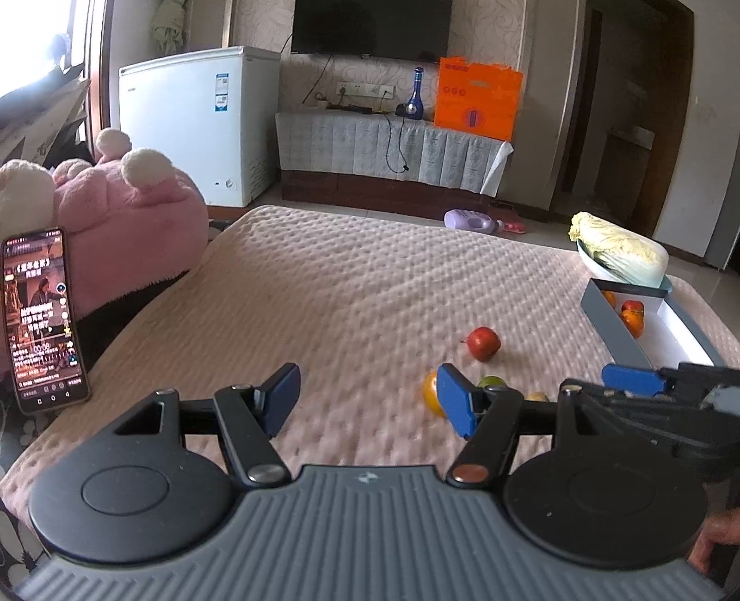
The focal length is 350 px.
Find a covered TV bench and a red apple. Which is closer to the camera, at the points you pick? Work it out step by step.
Covered TV bench: pixel (389, 148), depth ≈ 167.1 cm
Red apple: pixel (484, 342), depth ≈ 30.3 cm
Comparison: 30.3 < 167.1
Closer: red apple
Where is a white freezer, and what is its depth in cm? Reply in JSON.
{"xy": [199, 125], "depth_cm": 146.1}
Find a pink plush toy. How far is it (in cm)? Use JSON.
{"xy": [125, 217], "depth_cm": 28.1}
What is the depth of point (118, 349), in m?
0.261
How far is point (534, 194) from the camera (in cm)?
206.0
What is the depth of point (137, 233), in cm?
28.6
